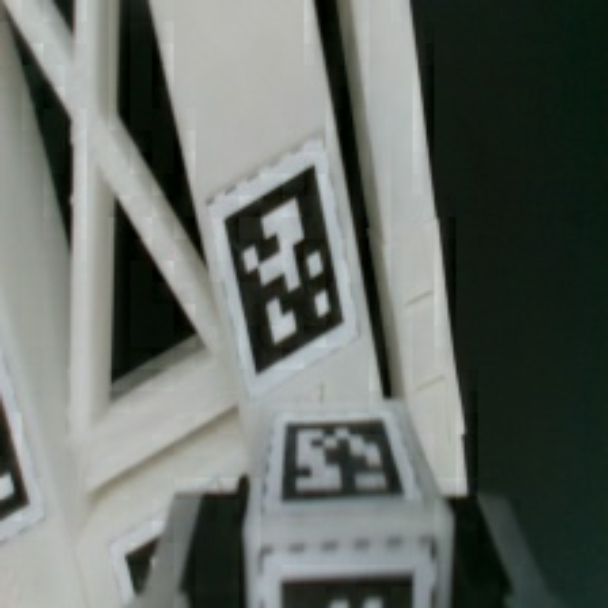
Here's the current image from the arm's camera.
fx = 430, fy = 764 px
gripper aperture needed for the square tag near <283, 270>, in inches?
1.1 in
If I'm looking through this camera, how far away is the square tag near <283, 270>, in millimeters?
97 mm
